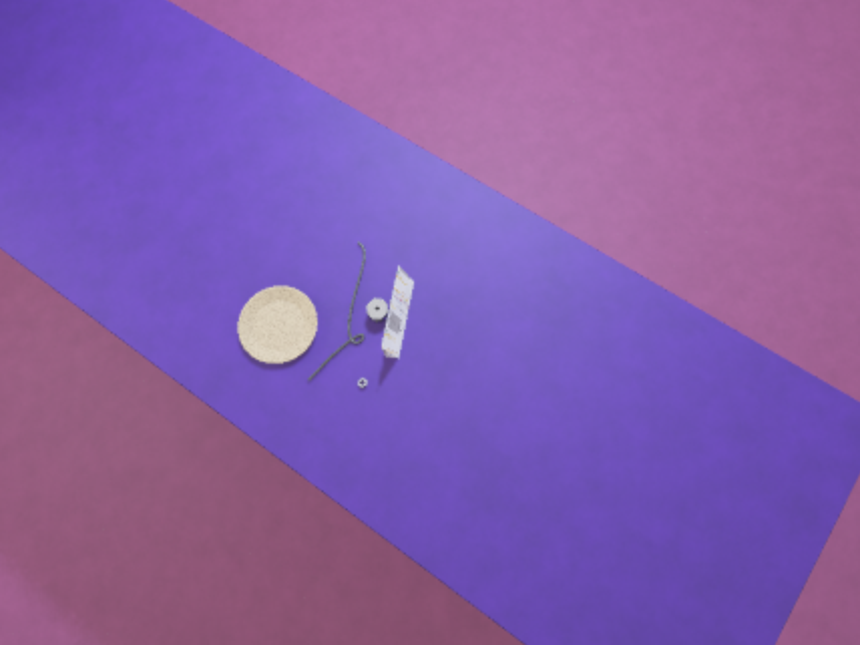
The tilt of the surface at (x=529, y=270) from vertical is 90 deg.
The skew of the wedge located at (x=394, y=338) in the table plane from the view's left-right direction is 80 deg.
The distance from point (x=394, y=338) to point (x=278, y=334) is 202 millimeters.
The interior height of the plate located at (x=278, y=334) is 8 millimeters.
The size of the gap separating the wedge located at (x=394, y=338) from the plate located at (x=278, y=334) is 122 millimeters.
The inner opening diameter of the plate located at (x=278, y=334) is 129 millimeters.
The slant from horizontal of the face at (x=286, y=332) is 0 deg.
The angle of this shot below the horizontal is 74 deg.
